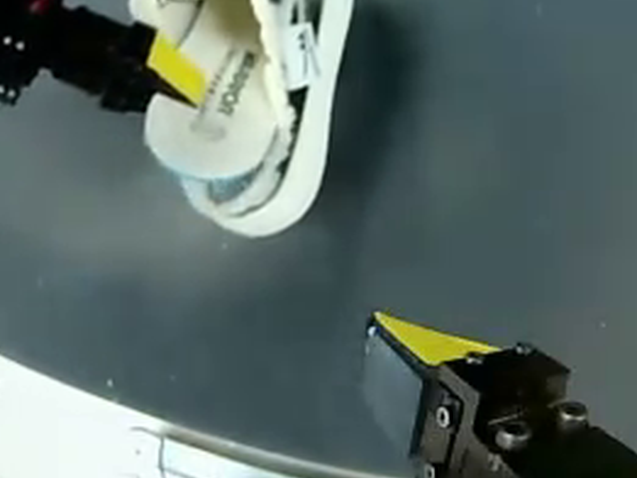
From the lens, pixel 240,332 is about 30 cm away.
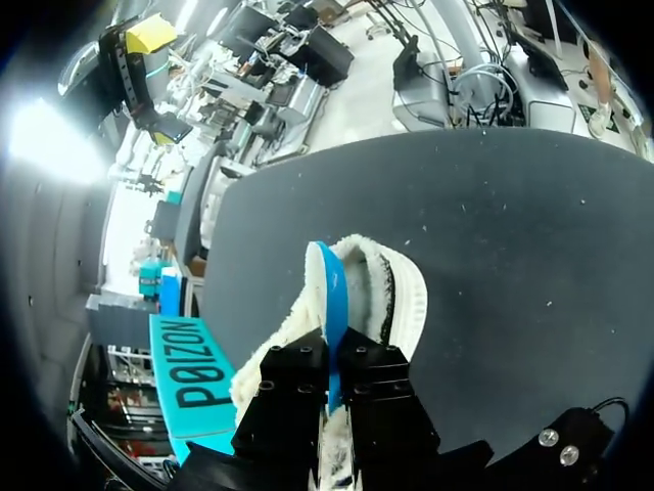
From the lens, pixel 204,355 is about 33 cm away.
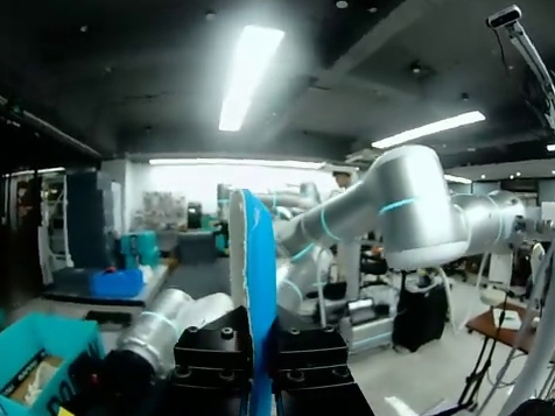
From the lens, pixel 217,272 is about 181 cm away.
